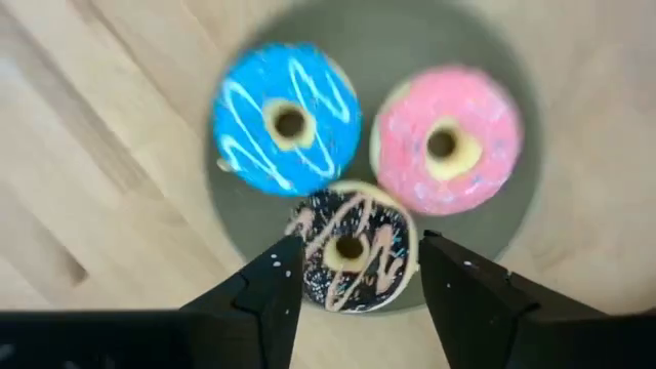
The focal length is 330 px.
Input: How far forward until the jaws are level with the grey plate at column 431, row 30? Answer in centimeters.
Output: Looks like 10.5 cm.
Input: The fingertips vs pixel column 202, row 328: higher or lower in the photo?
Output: In the photo, the fingertips appear higher than pixel column 202, row 328.
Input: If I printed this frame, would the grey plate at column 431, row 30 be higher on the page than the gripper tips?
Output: Yes.
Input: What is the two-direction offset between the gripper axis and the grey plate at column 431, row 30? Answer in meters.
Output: The sideways and vertical offset from the gripper's axis to the grey plate at column 431, row 30 is 0.046 m right and 0.072 m up.
